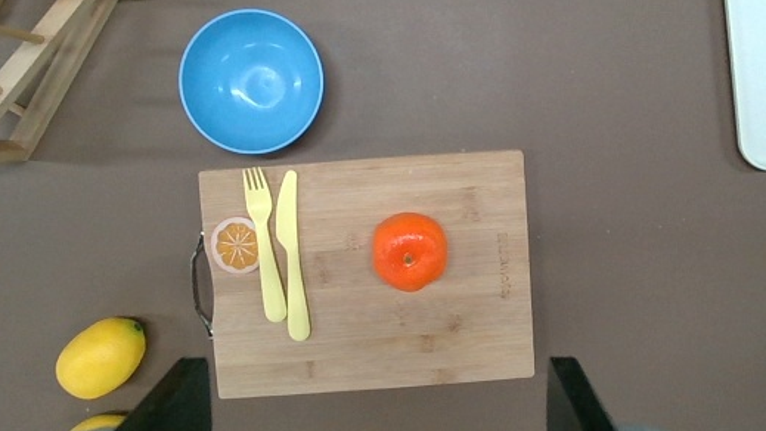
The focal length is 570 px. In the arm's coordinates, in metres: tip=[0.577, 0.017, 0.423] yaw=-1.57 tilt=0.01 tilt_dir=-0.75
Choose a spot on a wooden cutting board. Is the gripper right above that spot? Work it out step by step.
Wooden cutting board: pixel (456, 340)
Going straight down, the gripper lands at: (404, 182)
Error right in the image ~ 0.051 m
Error up in the image ~ -0.164 m
Image right, in the arm's axes = (cos(yaw), sin(yaw)) = (cos(-1.57), sin(-1.57)) = (0.001, -1.000)
Image up, in the arm's axes = (-sin(yaw), cos(yaw)) = (1.000, 0.001)
Move = error right * image right + error up * image up = 0.051 * (0.001, -1.000) + (-0.164) * (1.000, 0.001) = (-0.164, -0.051) m
Target = tip + move = (0.577, 0.017) + (-0.164, -0.051) = (0.413, -0.034) m
Length of the move = sqrt((-0.164)**2 + (-0.051)**2) = 0.172 m
Lined up (within 0.02 m)? 0.172 >= 0.02, so no
